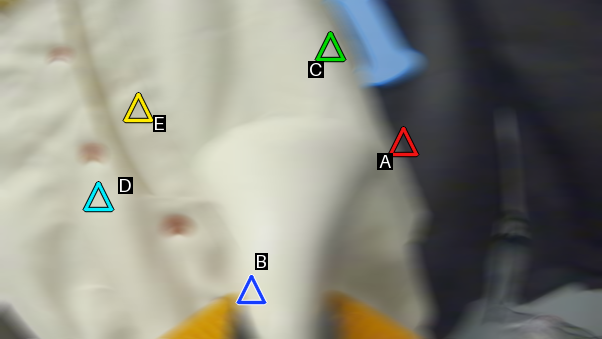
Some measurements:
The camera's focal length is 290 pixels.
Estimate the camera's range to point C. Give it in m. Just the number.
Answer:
0.224
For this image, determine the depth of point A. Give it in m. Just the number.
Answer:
0.601
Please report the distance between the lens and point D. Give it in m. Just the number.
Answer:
0.175
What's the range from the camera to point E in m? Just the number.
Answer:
0.191
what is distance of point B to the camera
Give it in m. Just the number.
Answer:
0.111
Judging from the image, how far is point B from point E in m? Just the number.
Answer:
0.170
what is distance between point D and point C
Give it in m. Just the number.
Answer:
0.227
